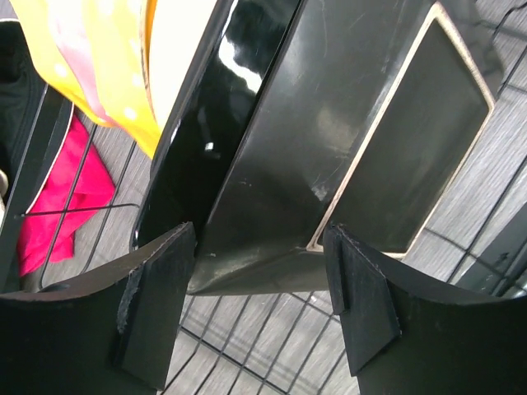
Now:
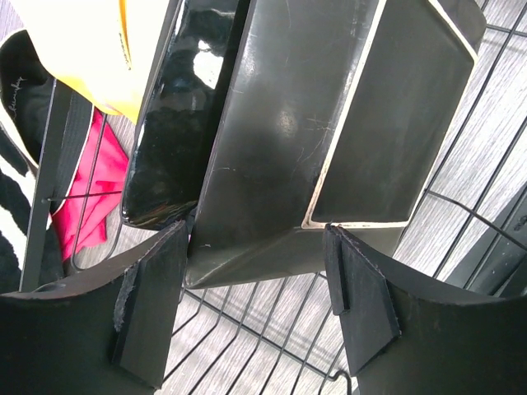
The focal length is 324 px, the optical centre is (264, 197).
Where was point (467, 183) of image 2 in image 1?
[455, 220]
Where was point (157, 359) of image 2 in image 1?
on the gripper
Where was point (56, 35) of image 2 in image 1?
[60, 40]
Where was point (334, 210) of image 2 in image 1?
hidden
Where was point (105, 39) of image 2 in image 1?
[123, 52]
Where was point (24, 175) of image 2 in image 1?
out of view
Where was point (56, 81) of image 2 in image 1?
[47, 86]
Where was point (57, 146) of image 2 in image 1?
[39, 157]
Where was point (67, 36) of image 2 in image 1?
[75, 43]
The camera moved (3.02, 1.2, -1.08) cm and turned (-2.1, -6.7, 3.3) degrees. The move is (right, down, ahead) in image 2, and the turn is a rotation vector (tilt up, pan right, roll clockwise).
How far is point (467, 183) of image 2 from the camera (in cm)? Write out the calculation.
Match in image 1: (455, 220)
Lens distortion: small
Corrected for the turn = (455, 220) rotated by (2.1, 6.7, -3.3) degrees = (511, 196)
Parallax in x = 511 − 467 = 44 px
Pixels from centre = 511 − 264 = 247 px
Depth = (focal length × move right − pixels from centre × move ahead) ÷ parallax = (324 × 3.02 − 247 × (-1.08)) ÷ 44 = (978.48 − (-266.76)) ÷ 44 = 1245.24 ÷ 44 = 28.3 cm
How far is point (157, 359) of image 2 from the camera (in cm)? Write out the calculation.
Match in image 1: it moves with the camera, so can't triangulate
Depth by eye ≈ 10.4 cm
